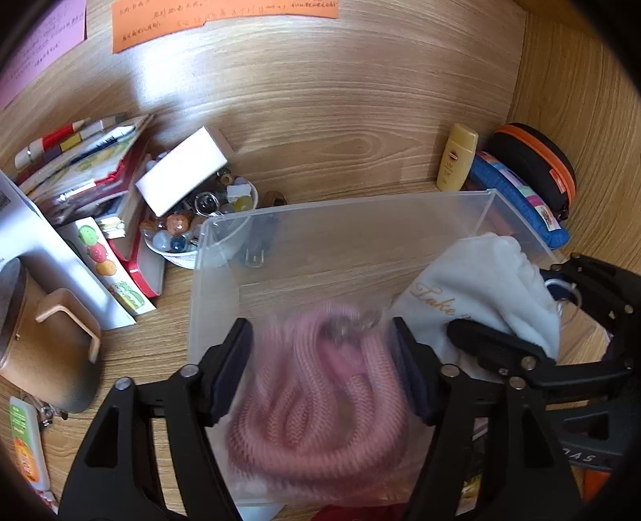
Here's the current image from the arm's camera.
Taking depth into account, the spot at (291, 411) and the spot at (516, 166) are 37.9 centimetres apart.
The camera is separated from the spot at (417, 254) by 23.0 centimetres.
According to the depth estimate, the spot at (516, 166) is 24.5 centimetres from the camera.
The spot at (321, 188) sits 28.9 centimetres from the camera.
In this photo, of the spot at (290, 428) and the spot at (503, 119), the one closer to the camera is the spot at (290, 428).
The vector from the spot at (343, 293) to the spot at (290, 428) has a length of 14.0 centimetres.
